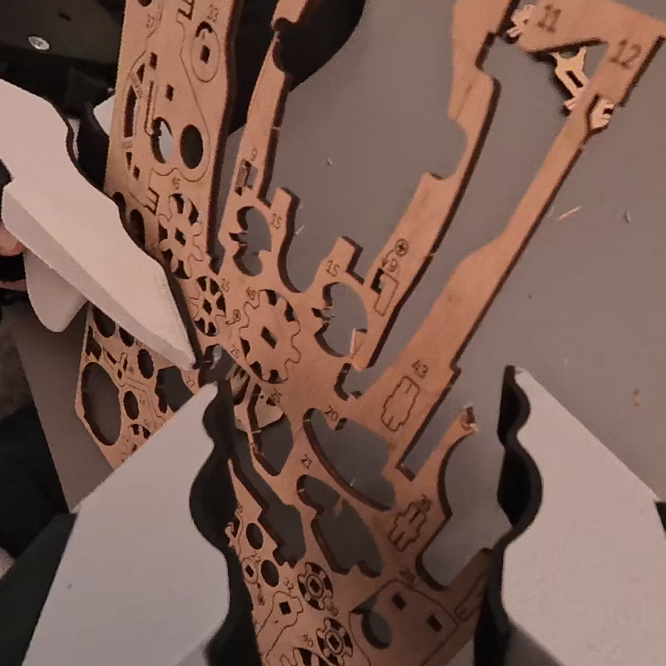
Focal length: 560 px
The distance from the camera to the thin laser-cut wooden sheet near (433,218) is 114 millimetres.
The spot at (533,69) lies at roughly 233 millimetres from the camera.
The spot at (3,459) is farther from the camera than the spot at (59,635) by 337 millimetres.
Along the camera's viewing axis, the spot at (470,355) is 186 millimetres out.
